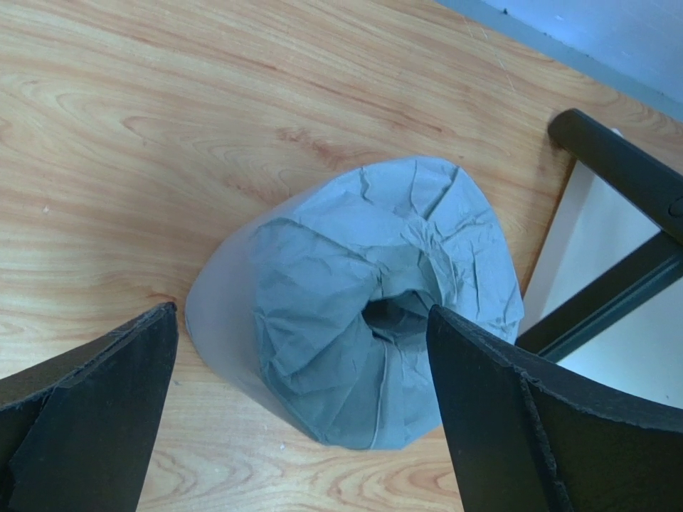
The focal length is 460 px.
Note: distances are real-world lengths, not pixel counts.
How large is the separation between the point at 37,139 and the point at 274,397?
171 mm

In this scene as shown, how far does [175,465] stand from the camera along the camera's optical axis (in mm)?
222

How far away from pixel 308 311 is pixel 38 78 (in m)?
0.182

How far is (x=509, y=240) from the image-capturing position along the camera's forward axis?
1.149ft

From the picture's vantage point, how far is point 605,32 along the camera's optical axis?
418mm

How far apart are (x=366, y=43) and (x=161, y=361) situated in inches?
9.98

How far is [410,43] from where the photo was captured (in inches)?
12.70

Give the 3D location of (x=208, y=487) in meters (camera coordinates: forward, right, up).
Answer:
(0.229, -0.068, -0.118)

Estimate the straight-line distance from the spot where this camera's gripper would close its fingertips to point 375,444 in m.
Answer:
0.047

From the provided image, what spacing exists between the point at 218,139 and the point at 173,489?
183 mm

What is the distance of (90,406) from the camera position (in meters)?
0.083

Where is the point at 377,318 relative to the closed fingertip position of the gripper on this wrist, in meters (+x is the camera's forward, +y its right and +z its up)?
(0.017, 0.025, -0.002)

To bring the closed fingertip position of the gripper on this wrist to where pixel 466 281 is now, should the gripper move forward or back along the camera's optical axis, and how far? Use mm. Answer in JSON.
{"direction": "forward", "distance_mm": 23}

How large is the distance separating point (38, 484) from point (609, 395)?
9.5 centimetres

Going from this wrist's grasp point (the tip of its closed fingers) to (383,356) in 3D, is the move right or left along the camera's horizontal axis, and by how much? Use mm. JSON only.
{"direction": "right", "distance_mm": 27}

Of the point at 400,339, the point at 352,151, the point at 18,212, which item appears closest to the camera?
the point at 400,339

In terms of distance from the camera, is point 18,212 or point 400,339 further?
point 18,212

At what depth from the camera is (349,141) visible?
0.290 meters

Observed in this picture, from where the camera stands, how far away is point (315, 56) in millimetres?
284

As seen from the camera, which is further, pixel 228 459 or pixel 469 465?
pixel 228 459

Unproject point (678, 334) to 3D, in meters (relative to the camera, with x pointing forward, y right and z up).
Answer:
(0.399, 0.275, -0.065)

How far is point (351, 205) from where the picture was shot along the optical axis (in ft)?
0.503

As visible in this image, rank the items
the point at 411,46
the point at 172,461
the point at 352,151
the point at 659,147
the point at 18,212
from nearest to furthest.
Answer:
1. the point at 18,212
2. the point at 172,461
3. the point at 352,151
4. the point at 411,46
5. the point at 659,147

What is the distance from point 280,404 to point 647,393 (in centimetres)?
35.0

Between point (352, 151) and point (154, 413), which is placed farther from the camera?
point (352, 151)

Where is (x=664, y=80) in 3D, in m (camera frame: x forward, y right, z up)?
(0.477, 0.315, 0.173)

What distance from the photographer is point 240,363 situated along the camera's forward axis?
0.153m
